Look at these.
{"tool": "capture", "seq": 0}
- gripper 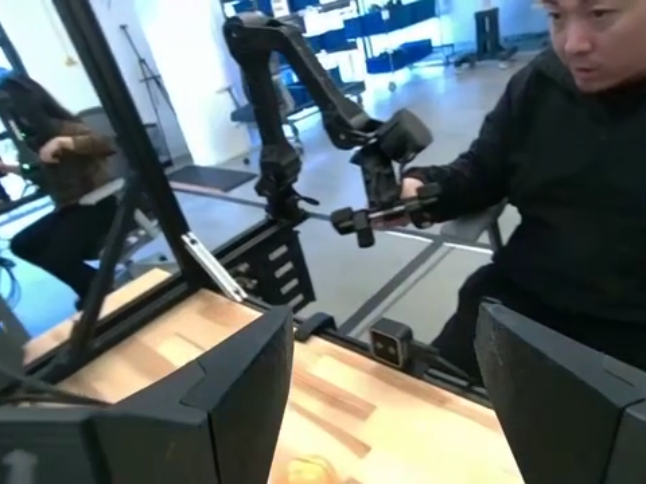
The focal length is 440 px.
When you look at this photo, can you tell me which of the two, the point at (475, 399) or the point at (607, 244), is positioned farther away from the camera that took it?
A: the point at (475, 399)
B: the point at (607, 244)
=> B
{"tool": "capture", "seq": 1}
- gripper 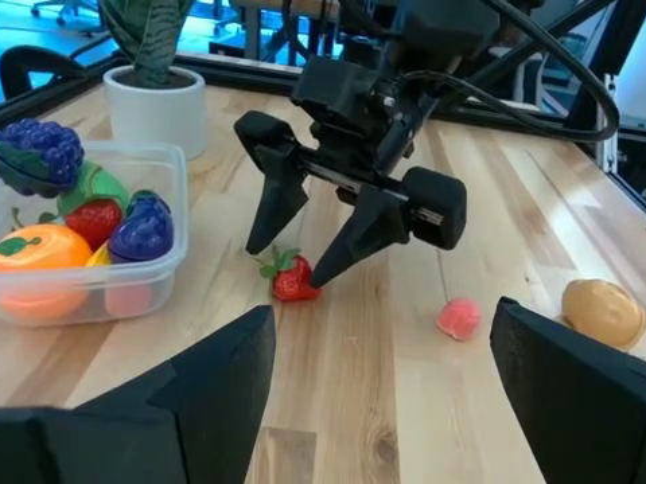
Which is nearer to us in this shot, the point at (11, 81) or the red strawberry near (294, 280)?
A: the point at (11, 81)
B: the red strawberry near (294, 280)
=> B
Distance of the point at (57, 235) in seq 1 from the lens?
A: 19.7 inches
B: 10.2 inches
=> B
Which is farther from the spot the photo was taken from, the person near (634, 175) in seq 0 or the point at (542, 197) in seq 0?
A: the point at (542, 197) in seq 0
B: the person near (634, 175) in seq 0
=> A
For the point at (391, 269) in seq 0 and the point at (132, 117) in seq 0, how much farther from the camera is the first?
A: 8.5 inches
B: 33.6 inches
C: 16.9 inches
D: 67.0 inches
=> D
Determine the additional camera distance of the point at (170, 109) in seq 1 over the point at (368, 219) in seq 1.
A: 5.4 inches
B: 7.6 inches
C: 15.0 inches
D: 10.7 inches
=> A
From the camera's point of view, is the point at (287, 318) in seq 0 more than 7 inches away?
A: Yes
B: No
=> B
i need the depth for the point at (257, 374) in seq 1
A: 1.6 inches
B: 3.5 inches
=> B
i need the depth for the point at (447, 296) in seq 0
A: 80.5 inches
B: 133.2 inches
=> A
